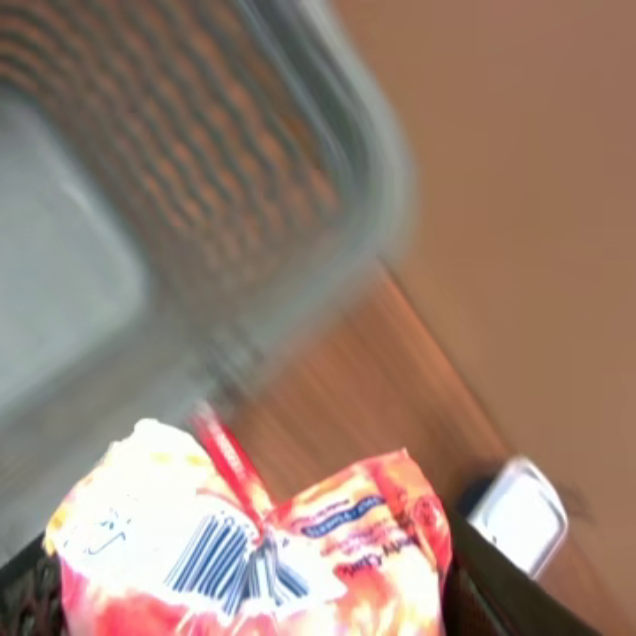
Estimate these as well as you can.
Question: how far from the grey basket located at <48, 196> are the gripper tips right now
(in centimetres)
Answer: The grey basket located at <48, 196> is 42.5cm away.

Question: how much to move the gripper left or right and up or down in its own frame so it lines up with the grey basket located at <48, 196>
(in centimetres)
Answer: Shift 17.4cm left and 4.2cm down.

